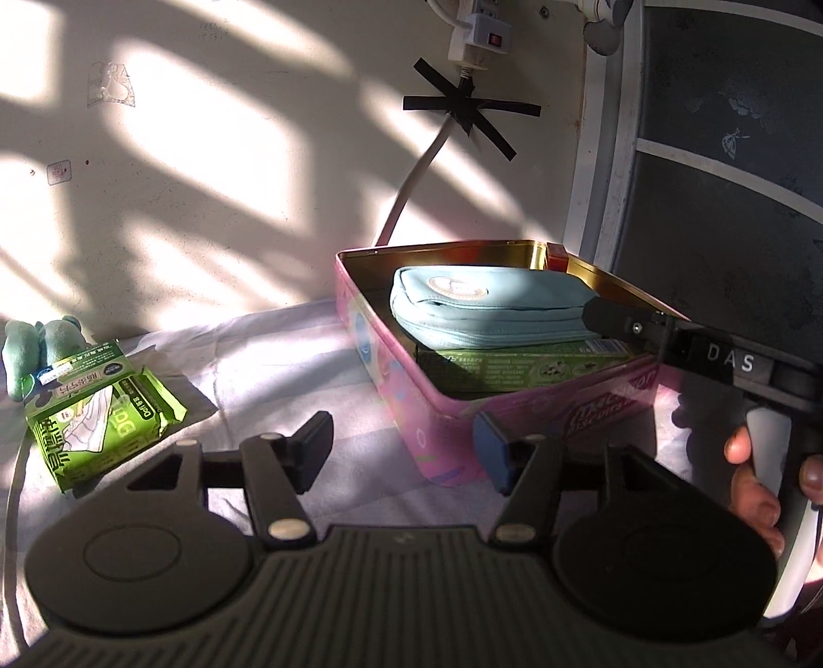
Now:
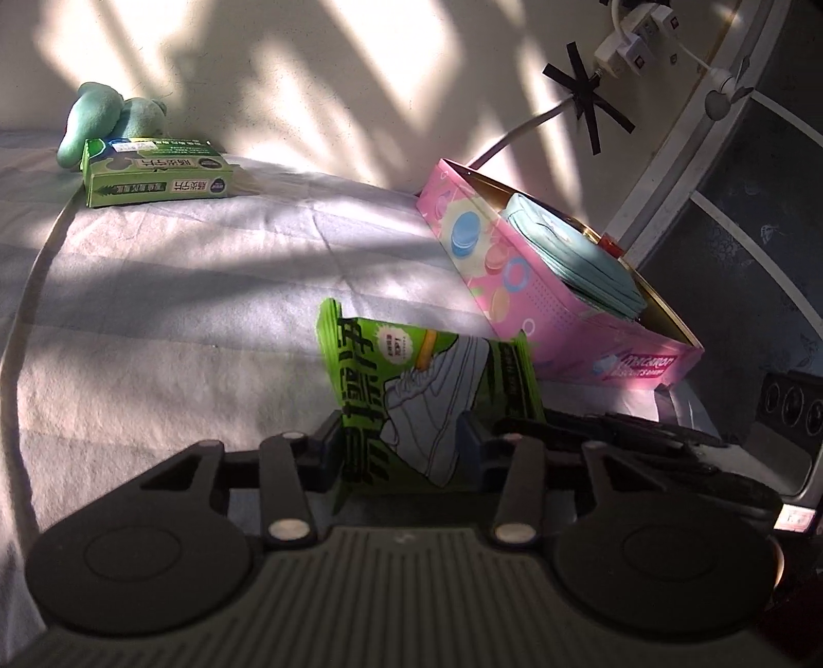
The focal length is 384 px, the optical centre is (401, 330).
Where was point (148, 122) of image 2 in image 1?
[62, 343]
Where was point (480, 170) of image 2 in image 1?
[389, 242]
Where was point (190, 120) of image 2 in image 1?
[106, 317]
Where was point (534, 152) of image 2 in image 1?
[440, 192]
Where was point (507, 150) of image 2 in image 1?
[410, 206]
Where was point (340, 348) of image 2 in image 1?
hidden
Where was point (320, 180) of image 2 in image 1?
[231, 328]
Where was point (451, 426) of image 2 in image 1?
hidden
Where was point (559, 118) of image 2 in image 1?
[450, 144]
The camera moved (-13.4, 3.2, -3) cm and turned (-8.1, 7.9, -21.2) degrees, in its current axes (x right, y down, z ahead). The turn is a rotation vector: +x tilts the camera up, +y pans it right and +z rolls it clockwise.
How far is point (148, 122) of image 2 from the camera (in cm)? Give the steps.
Same point in image 1: (62, 343)
Lens distortion: too large to triangulate
Depth ≈ 25.3 cm
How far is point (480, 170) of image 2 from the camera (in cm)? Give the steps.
Same point in image 1: (389, 242)
Lens distortion: too large to triangulate
Depth ≈ 50.7 cm
